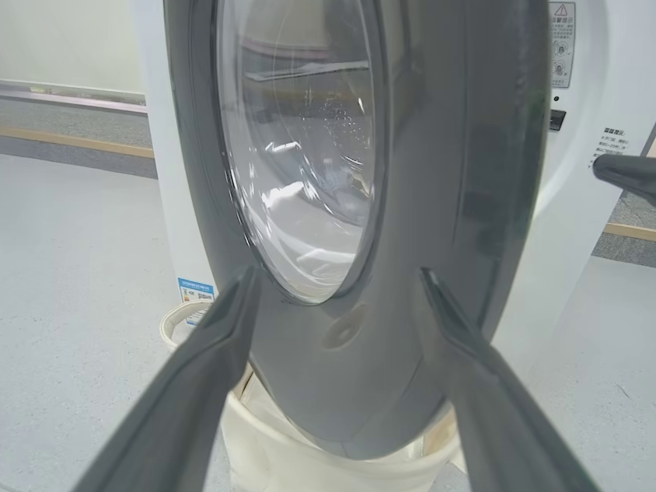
Operator: distance camera the point at <624, 80>
(Unit: cm)
Robot: 34.9
Operator: In terms of distance from the camera, by what margin does the point at <80, 278> exceed the point at <567, 356> (cm)?
Robot: 13.4
Operator: What's the depth of the point at <86, 392> in this frame (cm)?
Robot: 63.8
Operator: Any idea how far the point at <628, 257> is from the point at <15, 139> (cm)?
Robot: 221.7
Operator: For this image, determine the depth of the point at <628, 257>. (Unit: cm)
Robot: 109.4
Operator: What's the distance between the point at <99, 17> and the point at <567, 356> (cm)?
Robot: 185.9
